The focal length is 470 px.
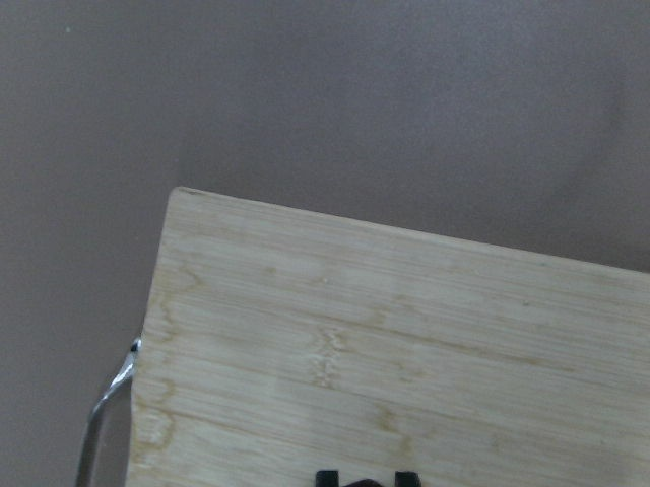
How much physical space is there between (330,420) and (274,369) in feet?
0.099

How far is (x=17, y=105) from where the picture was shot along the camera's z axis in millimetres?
215

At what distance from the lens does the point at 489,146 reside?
0.644ft

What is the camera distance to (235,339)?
0.194m

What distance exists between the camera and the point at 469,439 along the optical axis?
0.184m

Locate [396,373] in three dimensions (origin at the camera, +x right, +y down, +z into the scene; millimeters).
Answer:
(28, 53, 188)

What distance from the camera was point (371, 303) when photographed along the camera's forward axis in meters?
0.191

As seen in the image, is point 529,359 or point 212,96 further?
point 212,96

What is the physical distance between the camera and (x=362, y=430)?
0.617 ft

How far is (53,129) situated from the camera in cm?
21.3

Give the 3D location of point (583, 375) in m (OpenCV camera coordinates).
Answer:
(0.100, 0.052, 0.183)

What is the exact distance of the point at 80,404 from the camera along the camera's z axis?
0.696 ft

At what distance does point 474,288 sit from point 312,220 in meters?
0.071

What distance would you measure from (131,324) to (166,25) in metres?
0.134

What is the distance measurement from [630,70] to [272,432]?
8.24 inches

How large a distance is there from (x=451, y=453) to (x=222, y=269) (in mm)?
118

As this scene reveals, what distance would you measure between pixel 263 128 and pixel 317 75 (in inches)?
1.28

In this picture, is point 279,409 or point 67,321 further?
point 67,321

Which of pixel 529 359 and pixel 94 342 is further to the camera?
pixel 94 342

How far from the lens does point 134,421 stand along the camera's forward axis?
7.78 inches

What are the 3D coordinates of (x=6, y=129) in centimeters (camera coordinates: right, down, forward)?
(-14.7, -5.2, 21.5)
